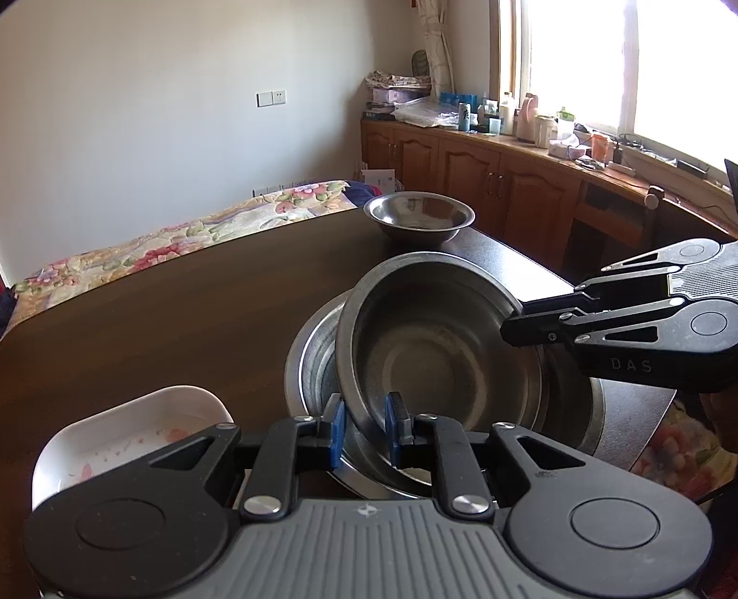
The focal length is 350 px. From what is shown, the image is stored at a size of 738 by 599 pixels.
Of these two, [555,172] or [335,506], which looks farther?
[555,172]

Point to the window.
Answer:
(625, 64)

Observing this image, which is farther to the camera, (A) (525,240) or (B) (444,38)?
(B) (444,38)

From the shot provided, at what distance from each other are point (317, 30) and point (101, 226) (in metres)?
1.671

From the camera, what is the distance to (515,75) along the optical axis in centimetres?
149.0

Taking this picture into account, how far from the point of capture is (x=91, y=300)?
1.092 feet

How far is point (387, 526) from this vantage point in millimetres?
52

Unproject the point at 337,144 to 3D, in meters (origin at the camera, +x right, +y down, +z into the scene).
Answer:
(-0.196, -0.987, 2.094)

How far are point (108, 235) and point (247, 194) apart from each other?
2.882ft

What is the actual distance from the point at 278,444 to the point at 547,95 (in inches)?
78.15

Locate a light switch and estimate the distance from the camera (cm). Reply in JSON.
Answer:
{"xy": [267, 97], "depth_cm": 171.9}

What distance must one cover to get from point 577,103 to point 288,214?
146.0 centimetres

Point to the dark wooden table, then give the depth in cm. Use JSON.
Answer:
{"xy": [152, 323], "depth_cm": 29.3}

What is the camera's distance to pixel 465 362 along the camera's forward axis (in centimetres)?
20.3

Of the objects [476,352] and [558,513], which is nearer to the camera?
[558,513]

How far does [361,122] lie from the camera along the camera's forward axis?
2085 mm

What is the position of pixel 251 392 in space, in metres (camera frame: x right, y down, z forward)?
(-0.082, 0.064, 0.229)

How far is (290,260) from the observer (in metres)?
0.385

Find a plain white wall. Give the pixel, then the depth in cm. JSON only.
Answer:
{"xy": [152, 87], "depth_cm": 134.9}

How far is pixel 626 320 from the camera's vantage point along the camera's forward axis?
0.126 m

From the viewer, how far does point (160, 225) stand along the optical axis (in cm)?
175.9
